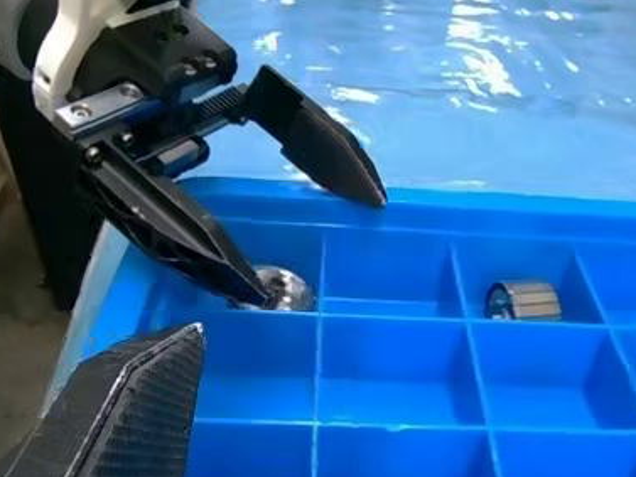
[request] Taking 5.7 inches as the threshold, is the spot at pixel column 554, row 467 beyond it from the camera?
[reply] Yes
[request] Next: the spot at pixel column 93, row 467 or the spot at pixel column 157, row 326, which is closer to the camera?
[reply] The spot at pixel column 93, row 467
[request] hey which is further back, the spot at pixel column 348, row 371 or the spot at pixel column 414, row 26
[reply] The spot at pixel column 414, row 26
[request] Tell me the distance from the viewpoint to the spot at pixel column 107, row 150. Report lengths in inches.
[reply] 8.5 inches
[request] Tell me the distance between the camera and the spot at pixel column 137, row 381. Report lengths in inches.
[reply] 3.1 inches
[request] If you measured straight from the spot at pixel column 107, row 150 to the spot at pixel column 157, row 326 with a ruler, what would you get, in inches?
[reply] 2.5 inches
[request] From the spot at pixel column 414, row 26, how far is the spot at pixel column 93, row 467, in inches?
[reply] 24.2 inches
